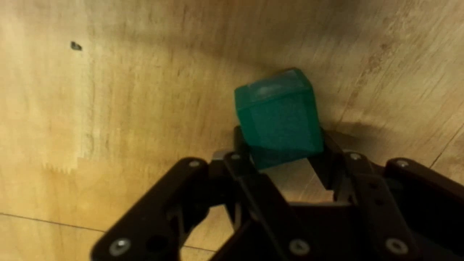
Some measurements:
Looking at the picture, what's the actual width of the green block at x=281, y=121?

About 4.0 centimeters.

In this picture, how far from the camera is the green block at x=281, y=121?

13.9 centimeters.

